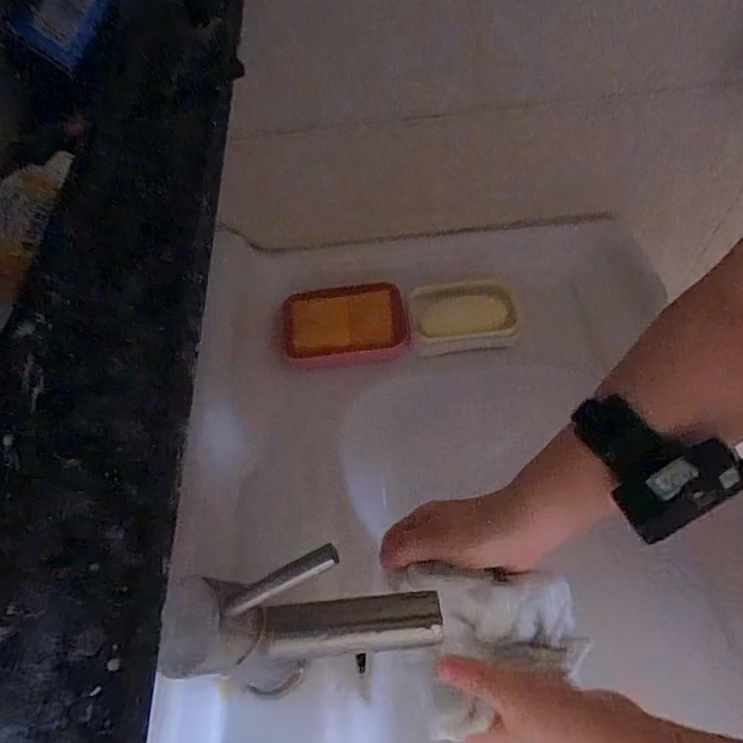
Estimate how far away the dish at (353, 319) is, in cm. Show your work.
Edge pixels: (281, 331), (407, 317)
Actual size ≈ 13.4 cm
Apparent size = √((407 − 281)² + (331 − 317)²) = 127 px
Focal length ≈ 510 px
Depth = focal length × actual size / apparent size = 510 × 13.4 / 127 = 53.8 cm
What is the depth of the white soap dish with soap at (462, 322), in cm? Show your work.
Edge pixels: (410, 323), (517, 311)
Actual size ≈ 11.6 cm
Apparent size = √((517 − 410)² + (323 − 311)²) = 108 px
Depth = focal length × actual size / apparent size = 510 × 11.6 / 108 = 54.8 cm
